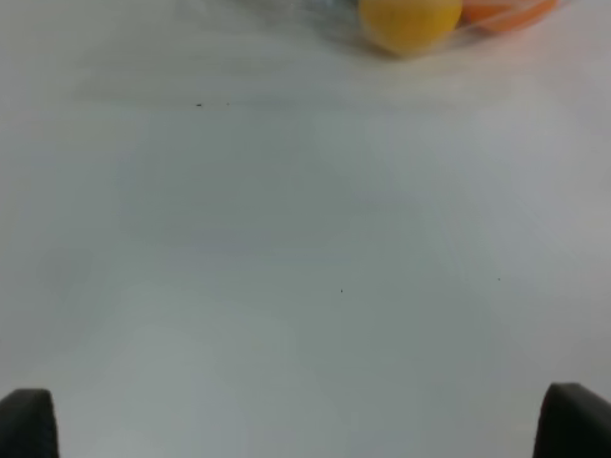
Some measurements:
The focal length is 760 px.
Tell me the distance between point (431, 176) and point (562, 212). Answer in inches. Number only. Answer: 3
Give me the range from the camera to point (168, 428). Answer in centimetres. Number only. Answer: 32
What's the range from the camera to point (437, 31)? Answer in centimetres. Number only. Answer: 48
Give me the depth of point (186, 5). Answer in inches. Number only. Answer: 21
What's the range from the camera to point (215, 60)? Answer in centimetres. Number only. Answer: 49
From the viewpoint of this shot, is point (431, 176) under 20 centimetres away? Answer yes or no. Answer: no
